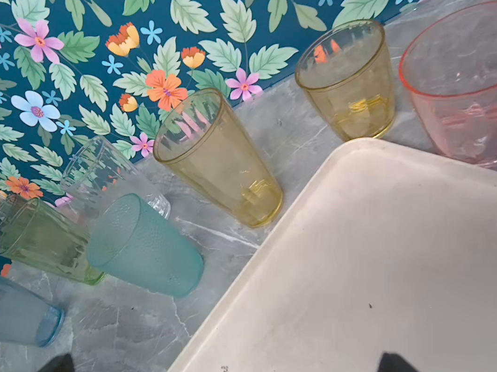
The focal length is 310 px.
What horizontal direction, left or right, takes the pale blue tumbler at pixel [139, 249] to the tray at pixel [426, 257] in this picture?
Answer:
right
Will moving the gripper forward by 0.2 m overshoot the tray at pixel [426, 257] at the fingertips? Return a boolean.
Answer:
True
